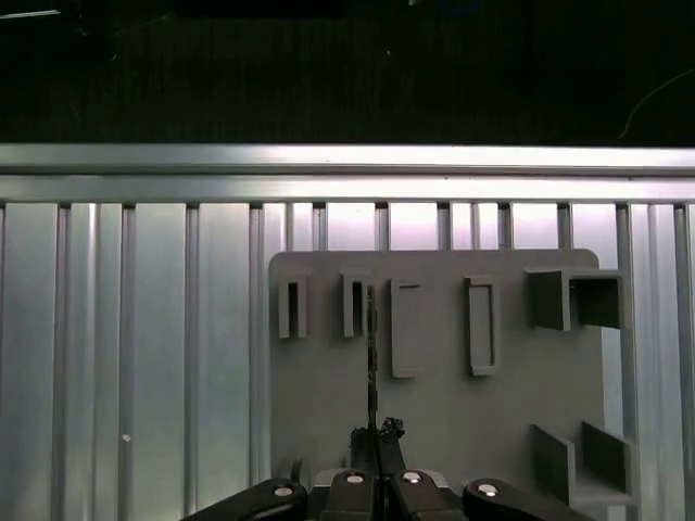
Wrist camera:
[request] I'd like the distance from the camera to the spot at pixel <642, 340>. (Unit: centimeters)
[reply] 27.6 cm
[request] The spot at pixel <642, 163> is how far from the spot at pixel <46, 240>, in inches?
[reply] 15.1 in
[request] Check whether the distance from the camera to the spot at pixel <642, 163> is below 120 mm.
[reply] no
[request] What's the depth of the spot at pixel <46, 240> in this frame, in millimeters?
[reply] 261 mm
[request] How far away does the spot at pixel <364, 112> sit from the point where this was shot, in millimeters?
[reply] 1095 mm
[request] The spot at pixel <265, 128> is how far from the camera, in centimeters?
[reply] 107.9 cm
